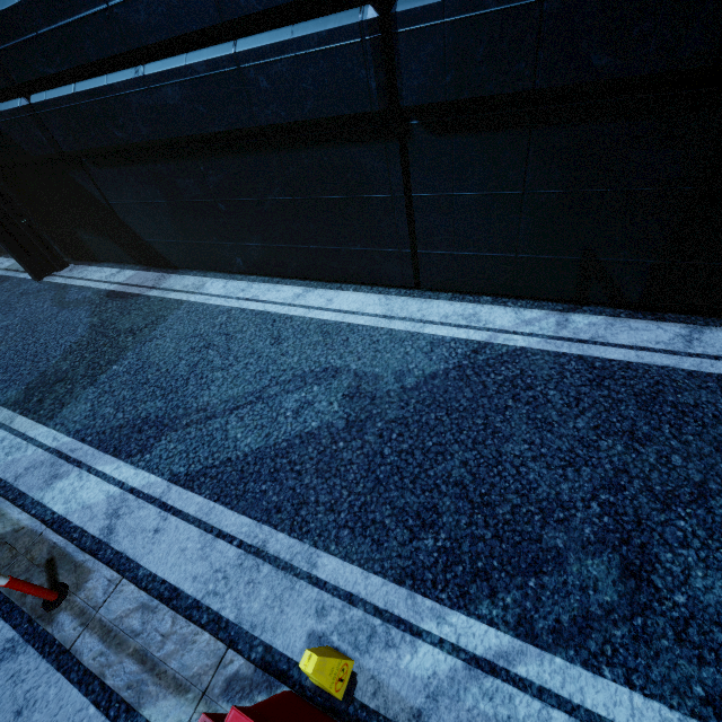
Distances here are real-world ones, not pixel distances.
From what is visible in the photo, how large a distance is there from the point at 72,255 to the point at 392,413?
9.51m

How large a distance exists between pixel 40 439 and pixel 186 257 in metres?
3.94

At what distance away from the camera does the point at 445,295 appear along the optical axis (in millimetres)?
5156

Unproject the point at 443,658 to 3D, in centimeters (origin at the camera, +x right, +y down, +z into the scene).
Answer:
(55, 198, 241)

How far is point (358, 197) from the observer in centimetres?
467

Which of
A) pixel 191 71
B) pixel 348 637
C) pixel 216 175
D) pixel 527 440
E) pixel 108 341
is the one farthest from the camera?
pixel 108 341

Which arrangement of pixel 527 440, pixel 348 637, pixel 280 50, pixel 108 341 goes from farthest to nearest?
pixel 108 341
pixel 280 50
pixel 527 440
pixel 348 637

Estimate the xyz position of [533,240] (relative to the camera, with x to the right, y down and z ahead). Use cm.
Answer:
(198, -138, 416)

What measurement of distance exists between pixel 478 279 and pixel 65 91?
640 cm

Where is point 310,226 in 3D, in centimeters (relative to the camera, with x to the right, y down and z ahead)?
(-74, -198, 530)

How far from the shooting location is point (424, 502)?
316cm

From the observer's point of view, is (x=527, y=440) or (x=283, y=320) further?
(x=283, y=320)

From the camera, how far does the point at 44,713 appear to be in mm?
2627

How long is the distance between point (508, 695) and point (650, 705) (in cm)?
78

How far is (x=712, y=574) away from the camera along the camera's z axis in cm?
244

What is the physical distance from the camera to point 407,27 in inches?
122

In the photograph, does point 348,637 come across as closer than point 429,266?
Yes

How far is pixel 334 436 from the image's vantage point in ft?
12.6

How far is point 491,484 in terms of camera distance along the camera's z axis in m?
3.15

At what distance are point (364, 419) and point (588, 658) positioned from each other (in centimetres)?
248

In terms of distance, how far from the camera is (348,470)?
351cm

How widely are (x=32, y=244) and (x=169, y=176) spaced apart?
512cm

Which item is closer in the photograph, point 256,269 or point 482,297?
point 482,297
